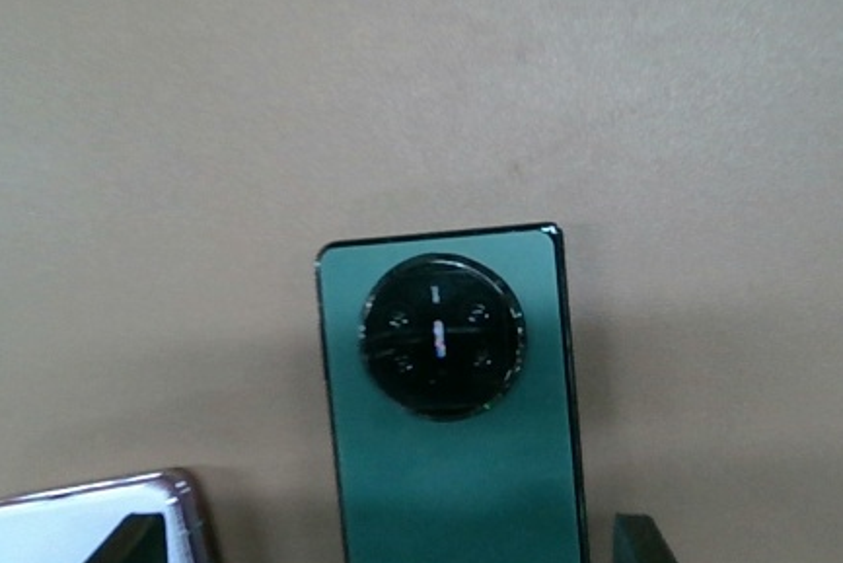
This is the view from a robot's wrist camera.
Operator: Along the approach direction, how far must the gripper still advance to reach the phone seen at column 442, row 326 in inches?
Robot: 1.9 inches.
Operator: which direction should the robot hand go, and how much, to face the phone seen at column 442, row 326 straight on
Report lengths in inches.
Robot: 0.5 inches to the right and 1.4 inches up.
